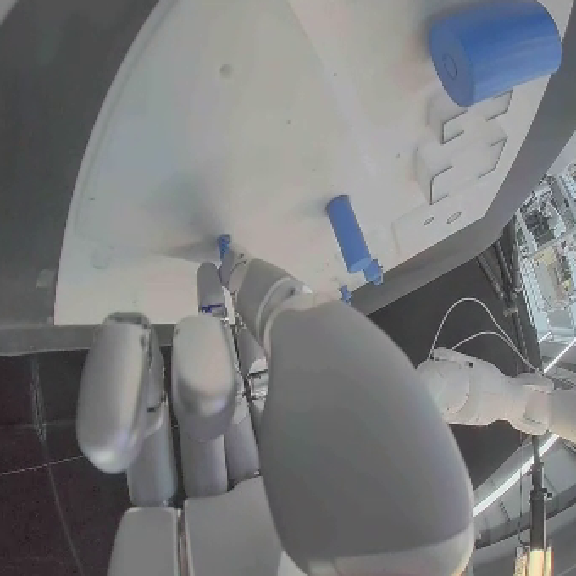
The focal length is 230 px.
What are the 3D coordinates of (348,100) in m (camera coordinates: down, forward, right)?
(-0.074, 0.098, 0.028)

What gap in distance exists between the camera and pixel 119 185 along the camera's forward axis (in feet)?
0.293

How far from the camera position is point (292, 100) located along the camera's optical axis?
0.092m

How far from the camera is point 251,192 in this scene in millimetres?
131

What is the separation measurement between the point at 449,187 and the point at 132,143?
0.663ft

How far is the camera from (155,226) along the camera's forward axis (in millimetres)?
121

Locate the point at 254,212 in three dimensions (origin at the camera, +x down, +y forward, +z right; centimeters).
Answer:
(-3.9, 14.7, -2.1)

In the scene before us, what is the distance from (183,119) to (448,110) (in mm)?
140

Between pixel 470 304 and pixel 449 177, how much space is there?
68.9 cm

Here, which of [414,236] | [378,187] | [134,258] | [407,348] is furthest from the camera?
[407,348]

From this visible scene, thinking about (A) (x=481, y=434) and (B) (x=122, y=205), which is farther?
(A) (x=481, y=434)

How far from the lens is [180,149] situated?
0.092m

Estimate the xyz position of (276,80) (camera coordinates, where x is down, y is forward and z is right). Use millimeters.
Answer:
(-69, 82, -5)

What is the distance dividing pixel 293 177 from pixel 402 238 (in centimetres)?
18.1

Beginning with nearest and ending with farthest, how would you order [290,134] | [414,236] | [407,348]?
[290,134] → [414,236] → [407,348]

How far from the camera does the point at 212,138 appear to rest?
9.4cm

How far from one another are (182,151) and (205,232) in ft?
0.185

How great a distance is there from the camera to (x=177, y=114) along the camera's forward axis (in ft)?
0.258

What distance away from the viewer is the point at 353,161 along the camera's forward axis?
135mm

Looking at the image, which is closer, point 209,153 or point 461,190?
point 209,153

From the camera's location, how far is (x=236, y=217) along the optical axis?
14.4cm

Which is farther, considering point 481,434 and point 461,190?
point 481,434

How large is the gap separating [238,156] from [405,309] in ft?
2.395
